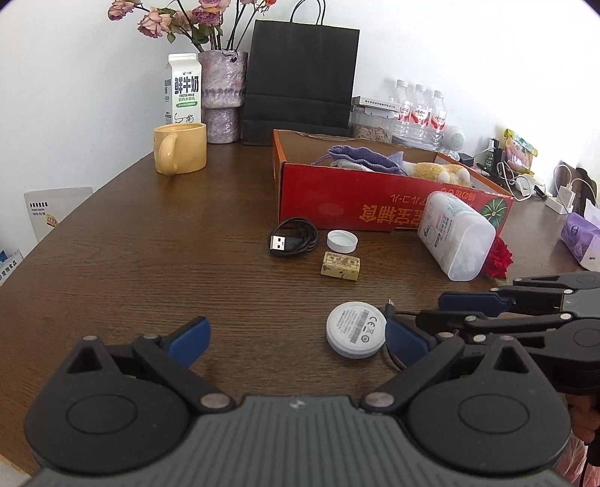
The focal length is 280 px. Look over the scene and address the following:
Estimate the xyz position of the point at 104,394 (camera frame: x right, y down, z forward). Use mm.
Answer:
(-49, 36, 51)

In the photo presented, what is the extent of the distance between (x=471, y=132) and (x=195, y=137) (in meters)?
0.85

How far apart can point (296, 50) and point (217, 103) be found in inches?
9.00

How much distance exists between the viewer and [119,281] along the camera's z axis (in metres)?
0.20

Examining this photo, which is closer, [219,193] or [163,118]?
[219,193]

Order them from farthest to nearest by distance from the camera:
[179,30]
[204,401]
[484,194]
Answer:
[179,30] > [484,194] > [204,401]

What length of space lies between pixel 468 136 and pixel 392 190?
74.6cm

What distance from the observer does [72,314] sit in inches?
6.39

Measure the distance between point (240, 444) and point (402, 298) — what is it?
201mm

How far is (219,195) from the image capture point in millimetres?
364

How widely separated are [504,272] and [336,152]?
0.24 m

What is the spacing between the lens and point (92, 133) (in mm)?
664

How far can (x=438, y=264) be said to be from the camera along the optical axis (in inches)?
10.57

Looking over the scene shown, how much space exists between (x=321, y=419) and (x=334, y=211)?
25.3cm

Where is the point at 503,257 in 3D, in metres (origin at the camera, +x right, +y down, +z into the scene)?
(0.221, 0.008, 0.243)

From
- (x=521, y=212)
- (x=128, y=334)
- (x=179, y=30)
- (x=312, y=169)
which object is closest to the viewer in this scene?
(x=128, y=334)

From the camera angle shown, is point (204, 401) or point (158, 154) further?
point (158, 154)

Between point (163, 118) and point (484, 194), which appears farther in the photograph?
point (163, 118)

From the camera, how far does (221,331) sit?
17.7 cm

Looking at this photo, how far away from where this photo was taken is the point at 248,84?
57.1cm

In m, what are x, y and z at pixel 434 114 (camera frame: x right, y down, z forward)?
(0.399, -0.398, 0.685)

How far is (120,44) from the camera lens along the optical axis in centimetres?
52.7

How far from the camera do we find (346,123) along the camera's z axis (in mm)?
632
